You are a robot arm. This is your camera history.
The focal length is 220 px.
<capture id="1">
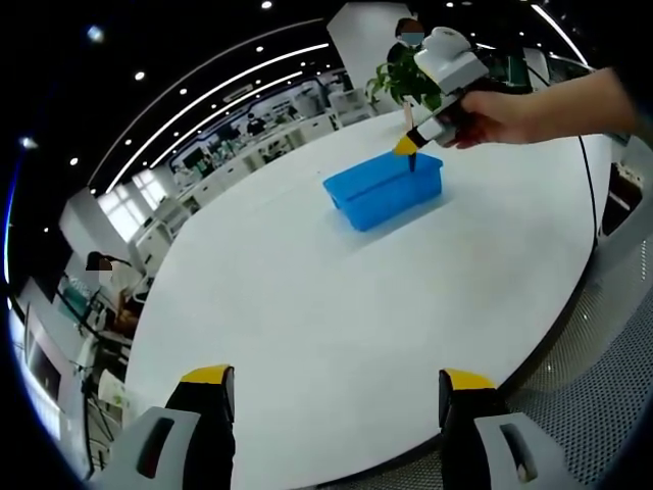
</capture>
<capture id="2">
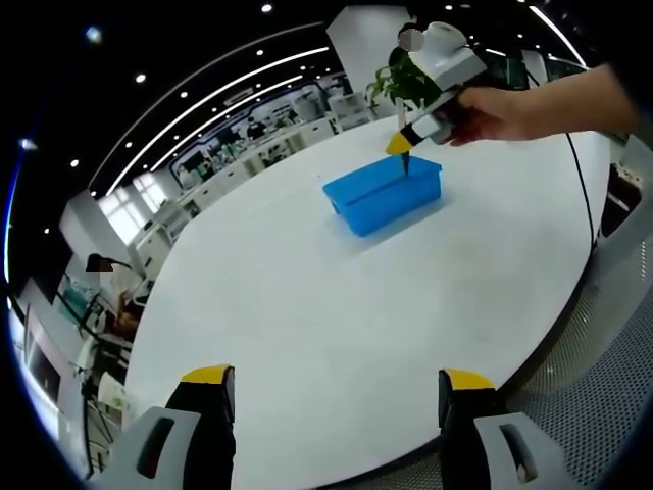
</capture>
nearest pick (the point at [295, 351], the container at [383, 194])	the point at [295, 351]
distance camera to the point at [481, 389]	7 centimetres
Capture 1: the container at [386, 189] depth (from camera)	26 centimetres
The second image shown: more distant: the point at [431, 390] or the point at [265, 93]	the point at [265, 93]
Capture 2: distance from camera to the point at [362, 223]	28 centimetres
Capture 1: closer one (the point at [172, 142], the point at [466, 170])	the point at [466, 170]
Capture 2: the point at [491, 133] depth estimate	17 centimetres
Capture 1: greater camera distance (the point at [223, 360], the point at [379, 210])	the point at [379, 210]
